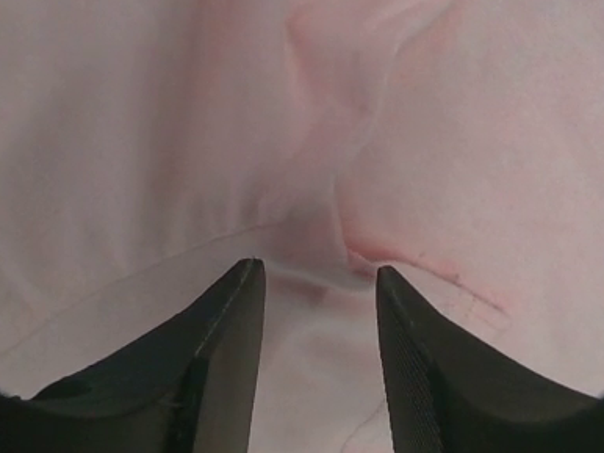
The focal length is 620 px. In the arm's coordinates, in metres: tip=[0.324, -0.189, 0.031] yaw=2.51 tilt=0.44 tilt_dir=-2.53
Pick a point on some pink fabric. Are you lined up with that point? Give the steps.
Pink fabric: pixel (509, 58)
Where the gripper would land: (307, 242)
Error right in the picture: about 0.049 m
Error up in the picture: about 0.048 m
Picture right, in the arm's axes = (cos(yaw), sin(yaw)) = (cos(2.51), sin(2.51)) = (-0.807, 0.590)
Picture up, in the arm's axes = (-sin(yaw), cos(yaw)) = (-0.590, -0.807)
Move = error right * picture right + error up * picture up = 0.049 * (-0.807, 0.590) + 0.048 * (-0.590, -0.807) = (-0.068, -0.010) m
Goal = tip + move = (0.324, -0.189) + (-0.068, -0.010) = (0.256, -0.199) m
Length of the move = sqrt((-0.068)^2 + (-0.010)^2) = 0.069 m
Lined up (within 0.02 m)? 0.069 >= 0.02, so no
